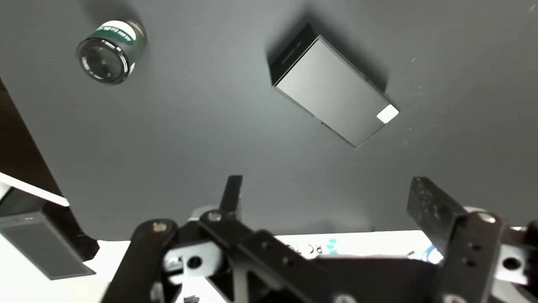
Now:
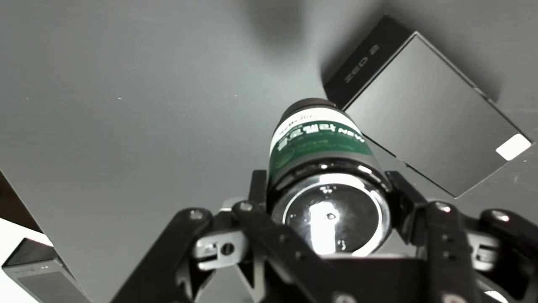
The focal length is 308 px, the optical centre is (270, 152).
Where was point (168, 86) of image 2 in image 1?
[158, 60]
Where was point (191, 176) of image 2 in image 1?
[172, 129]
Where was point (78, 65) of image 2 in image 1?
hidden
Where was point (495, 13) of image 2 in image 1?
[379, 26]
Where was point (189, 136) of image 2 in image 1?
[172, 98]
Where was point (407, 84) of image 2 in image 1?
[316, 68]
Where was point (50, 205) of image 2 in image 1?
[58, 148]
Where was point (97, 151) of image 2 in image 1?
[100, 106]
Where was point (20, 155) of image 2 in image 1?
[39, 106]
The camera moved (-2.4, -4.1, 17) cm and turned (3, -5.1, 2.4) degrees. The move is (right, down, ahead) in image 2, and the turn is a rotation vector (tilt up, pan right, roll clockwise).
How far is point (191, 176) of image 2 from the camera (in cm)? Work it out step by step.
In image 1: (172, 129)
Lens distortion: small
Corrected for the turn = (172, 129) rotated by (-3, 5.1, -2.4) degrees = (201, 149)
Disparity in y = 149 - 176 = -27 px
Pixels from centre = 149 - 152 = -3 px
Depth = (focal length · move down - pixels from centre · move ahead) / disparity = (308 · (-4.1) - (-3) · 17) / (-27) = (-1262.8 - (-51)) / (-27) = -1211.8 / (-27) = 44.9 cm
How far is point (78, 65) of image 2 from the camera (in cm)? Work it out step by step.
In image 1: hidden, so can't triangulate
Depth by eye ≈ 35.1 cm
